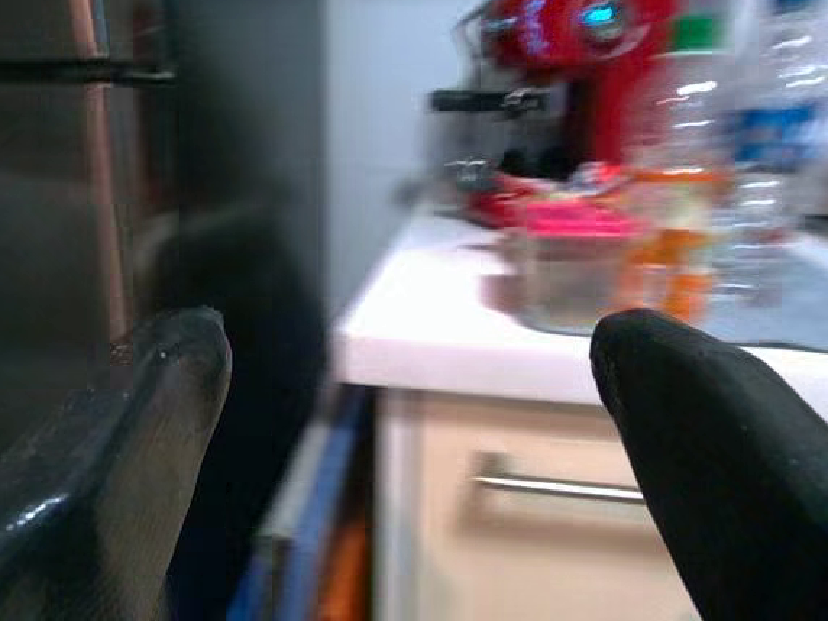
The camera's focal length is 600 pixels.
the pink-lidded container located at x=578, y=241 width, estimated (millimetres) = 60
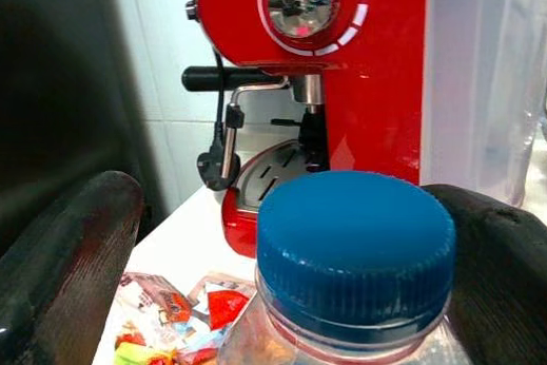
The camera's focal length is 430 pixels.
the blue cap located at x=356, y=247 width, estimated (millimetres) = 30
